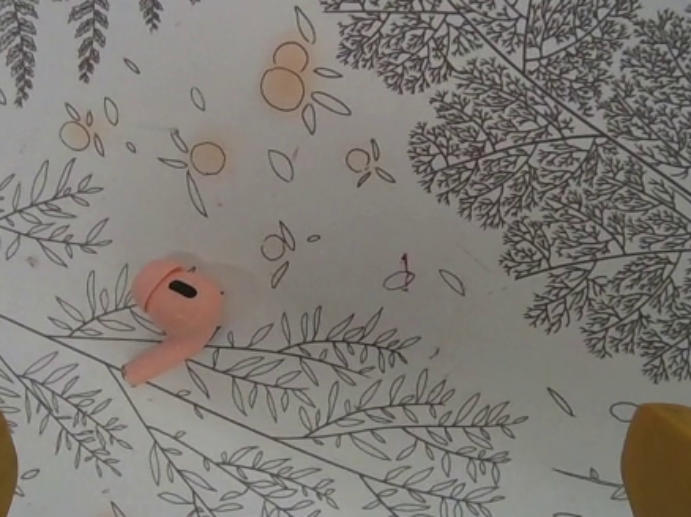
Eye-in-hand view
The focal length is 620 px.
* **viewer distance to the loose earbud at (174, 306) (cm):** 13.9
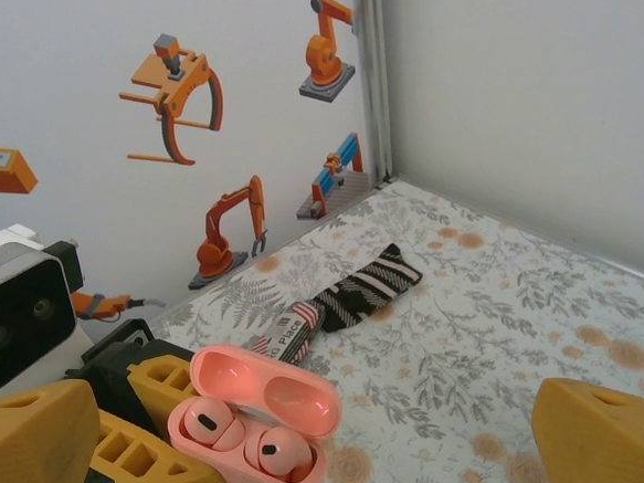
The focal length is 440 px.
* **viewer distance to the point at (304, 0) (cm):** 68.9
